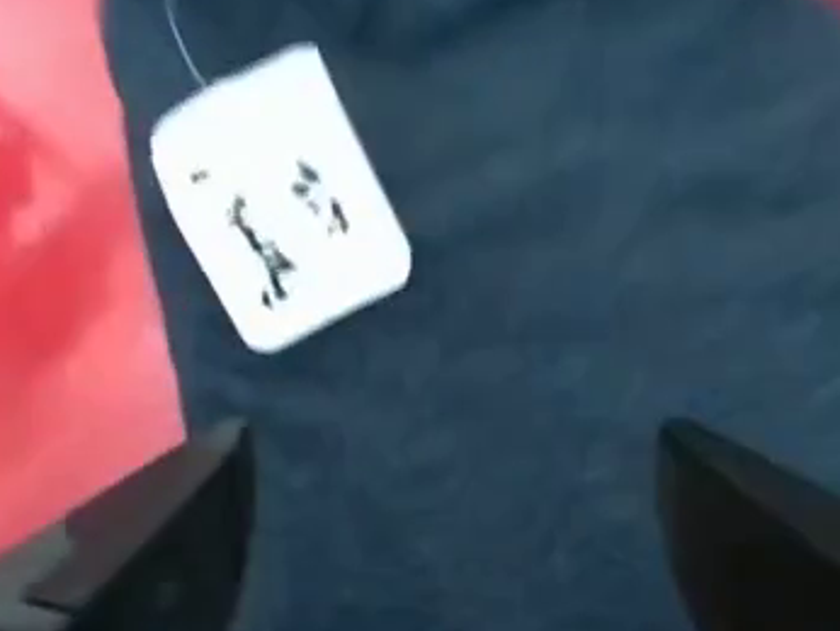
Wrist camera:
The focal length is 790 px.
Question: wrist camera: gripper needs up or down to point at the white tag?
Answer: up

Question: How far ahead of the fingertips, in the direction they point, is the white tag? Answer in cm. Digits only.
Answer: 5.1

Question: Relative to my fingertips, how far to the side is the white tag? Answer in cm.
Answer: left by 2.9

